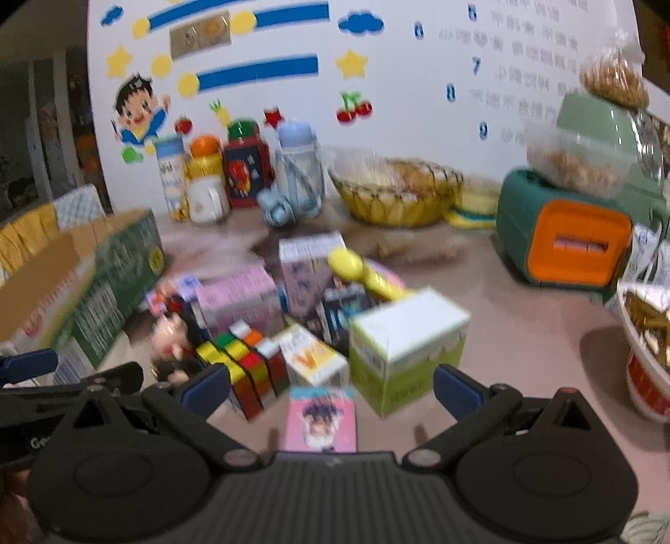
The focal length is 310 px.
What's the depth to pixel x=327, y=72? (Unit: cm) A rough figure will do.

55 centimeters.

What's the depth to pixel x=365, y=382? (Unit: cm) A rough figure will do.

24 centimeters.

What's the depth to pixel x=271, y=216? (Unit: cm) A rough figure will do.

54 centimeters.

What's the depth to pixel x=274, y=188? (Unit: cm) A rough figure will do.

68 centimeters.

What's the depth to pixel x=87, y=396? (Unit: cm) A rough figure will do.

7 centimeters.

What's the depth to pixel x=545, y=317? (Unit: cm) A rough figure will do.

32 centimeters.

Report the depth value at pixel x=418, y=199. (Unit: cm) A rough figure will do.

47 centimeters.

